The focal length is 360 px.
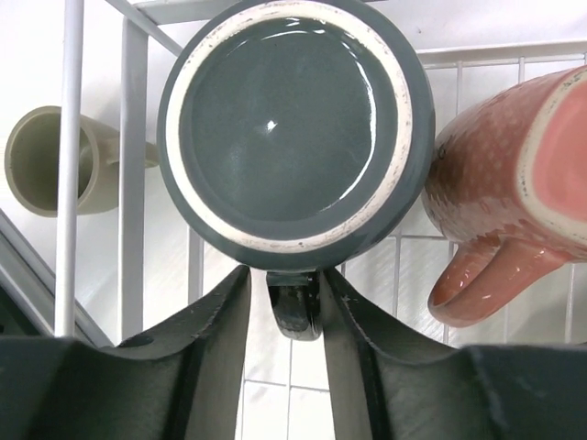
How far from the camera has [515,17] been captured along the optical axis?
0.200 m

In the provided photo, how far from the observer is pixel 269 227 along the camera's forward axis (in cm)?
10.2

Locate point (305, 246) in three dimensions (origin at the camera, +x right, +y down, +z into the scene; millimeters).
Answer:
(3, 6, 100)

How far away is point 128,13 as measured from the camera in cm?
12.8

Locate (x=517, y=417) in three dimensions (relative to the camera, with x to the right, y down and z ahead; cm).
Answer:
(1.9, 1.6, 3.0)

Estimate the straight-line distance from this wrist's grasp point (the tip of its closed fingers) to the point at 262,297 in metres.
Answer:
0.091

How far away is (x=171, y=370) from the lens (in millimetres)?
52

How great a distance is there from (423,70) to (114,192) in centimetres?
20.2

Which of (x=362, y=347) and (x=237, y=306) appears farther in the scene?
(x=237, y=306)

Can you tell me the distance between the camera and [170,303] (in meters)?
0.253

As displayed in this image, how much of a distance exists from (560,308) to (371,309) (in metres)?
0.171

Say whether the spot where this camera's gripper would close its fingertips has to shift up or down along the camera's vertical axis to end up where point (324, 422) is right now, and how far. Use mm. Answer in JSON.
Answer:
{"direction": "down", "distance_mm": 109}

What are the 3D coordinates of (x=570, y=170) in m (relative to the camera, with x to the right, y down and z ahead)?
(0.066, -0.013, 0.084)

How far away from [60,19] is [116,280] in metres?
0.196

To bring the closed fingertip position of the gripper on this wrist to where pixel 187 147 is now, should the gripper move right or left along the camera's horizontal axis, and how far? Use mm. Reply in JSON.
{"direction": "left", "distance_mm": 27}

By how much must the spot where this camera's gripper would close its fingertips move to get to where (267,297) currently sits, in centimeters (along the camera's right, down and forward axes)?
(-1.3, 2.8, 8.5)

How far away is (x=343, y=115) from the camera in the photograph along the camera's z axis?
0.096m

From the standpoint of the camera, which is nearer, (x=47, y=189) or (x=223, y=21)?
(x=223, y=21)

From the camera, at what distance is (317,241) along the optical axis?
9.9 cm

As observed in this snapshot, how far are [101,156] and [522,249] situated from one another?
21.0 centimetres

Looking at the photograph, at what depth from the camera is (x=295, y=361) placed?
9.18 inches

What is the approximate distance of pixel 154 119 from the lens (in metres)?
0.241

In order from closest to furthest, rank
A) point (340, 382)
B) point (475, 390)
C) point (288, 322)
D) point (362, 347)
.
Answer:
point (475, 390)
point (362, 347)
point (340, 382)
point (288, 322)

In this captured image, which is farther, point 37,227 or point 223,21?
point 37,227

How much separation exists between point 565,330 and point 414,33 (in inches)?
7.60

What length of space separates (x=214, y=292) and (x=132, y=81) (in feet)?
0.296

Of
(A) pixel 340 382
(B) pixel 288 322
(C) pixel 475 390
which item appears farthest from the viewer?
(B) pixel 288 322
